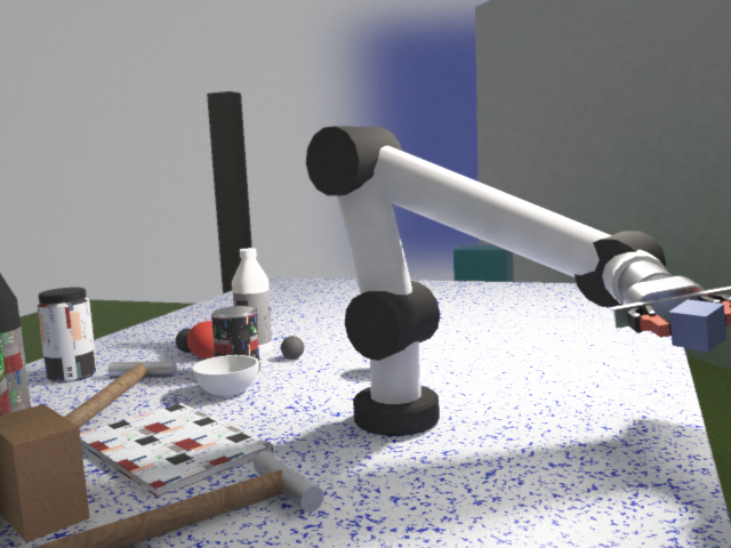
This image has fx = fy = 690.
<question>Compute the norm of the vector from the cube at (x=698, y=325) to the hammer at (x=120, y=386).</question>
<answer>32.0 in</answer>
<question>Tell me how far into the scene the hammer at (x=120, y=386) sits, measured from the camera.</question>
<answer>41.9 in</answer>
<question>From where this photo was taken, how far away is the cube at (x=698, y=325)?</question>
<answer>25.9 in</answer>
<question>From the camera, how far is the surface at (x=256, y=461)?</question>
<answer>30.4 in</answer>
<question>Is the separation between the surface at (x=635, y=254) and the camera under 50 in? Answer yes or no.</question>
<answer>yes</answer>
